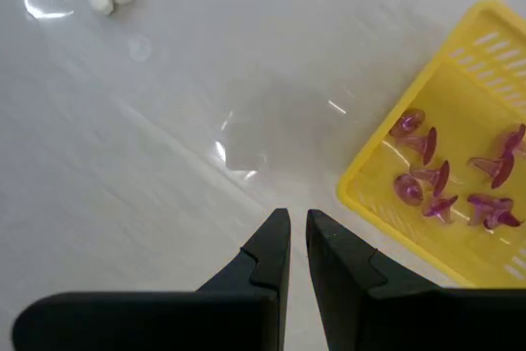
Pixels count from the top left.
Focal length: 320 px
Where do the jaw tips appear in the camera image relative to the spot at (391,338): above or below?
Above
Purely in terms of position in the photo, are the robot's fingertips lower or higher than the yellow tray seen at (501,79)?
Lower
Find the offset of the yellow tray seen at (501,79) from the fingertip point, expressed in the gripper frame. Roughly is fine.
Right: 12cm, up: 4cm, forward: 9cm
